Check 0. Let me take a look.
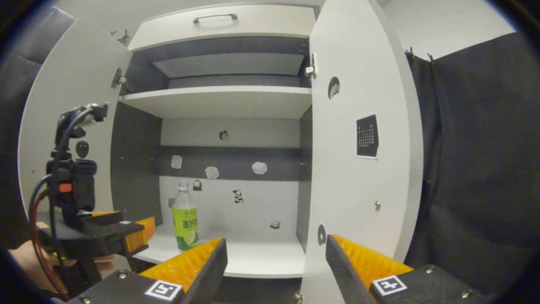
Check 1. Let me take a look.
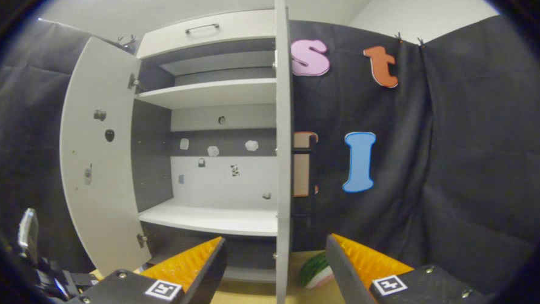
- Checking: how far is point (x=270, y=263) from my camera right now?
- 682 millimeters
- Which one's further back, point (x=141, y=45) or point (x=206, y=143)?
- Point (x=206, y=143)
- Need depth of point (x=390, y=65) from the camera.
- 781 millimeters
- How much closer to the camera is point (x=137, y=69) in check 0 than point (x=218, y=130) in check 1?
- 365 millimeters
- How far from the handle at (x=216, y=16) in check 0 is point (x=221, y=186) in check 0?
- 589 millimeters
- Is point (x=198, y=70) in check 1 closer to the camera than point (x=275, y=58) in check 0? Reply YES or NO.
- NO
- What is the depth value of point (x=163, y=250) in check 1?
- 601 millimeters
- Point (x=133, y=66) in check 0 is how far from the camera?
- 377 millimeters
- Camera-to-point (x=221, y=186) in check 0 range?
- 628 millimeters
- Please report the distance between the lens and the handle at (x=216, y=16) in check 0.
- 371 millimeters
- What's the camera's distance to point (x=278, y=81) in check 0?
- 643 millimeters
